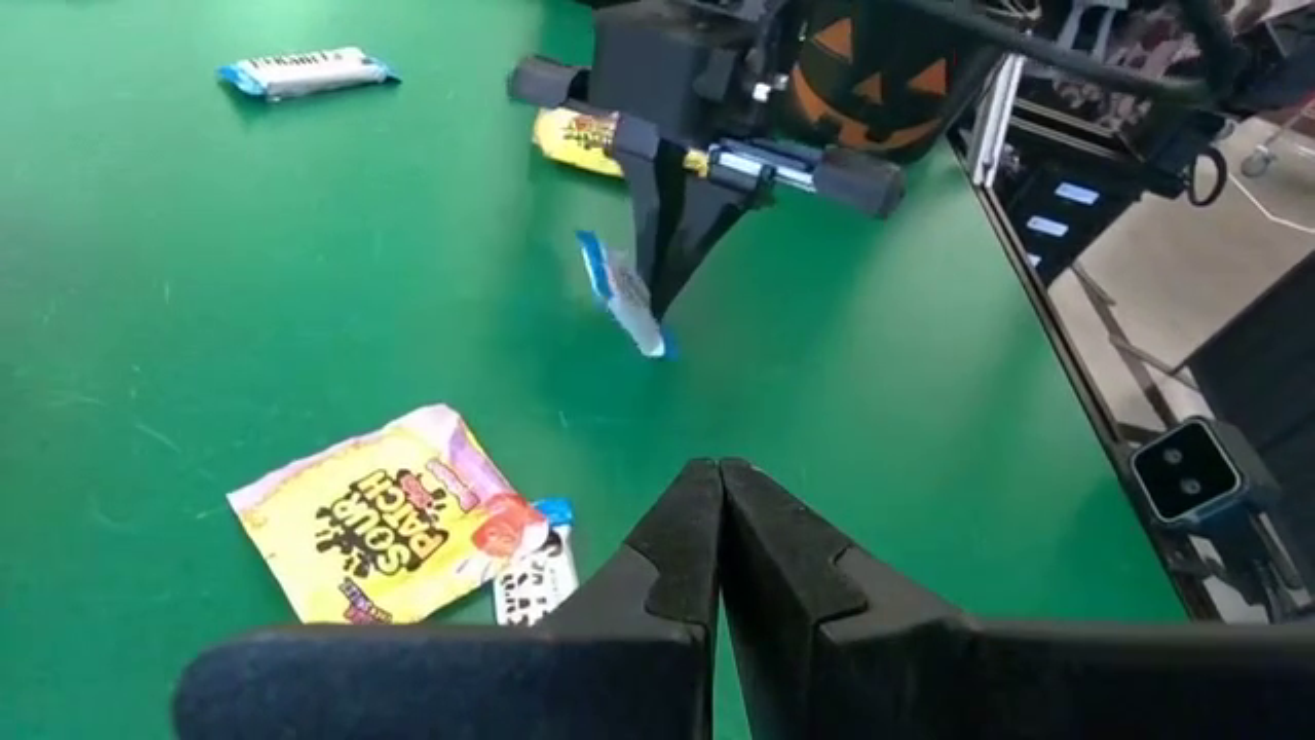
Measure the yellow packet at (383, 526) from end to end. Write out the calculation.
True size ~ 7.7 cm
Edge pixels: (279, 579), (497, 470)
Apparent size = sqrt((497 - 279)**2 + (579 - 470)**2) = 244 px
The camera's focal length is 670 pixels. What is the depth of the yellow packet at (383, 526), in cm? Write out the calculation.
Distance = focal length * true size / apparent size = 670 * 7.7 / 244 = 21.1 cm
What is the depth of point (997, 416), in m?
0.368
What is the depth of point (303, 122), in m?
0.358
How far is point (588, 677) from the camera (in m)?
0.035
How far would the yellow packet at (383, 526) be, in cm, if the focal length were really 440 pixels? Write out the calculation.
Distance = focal length * true size / apparent size = 440 * 7.7 / 244 = 13.9 cm
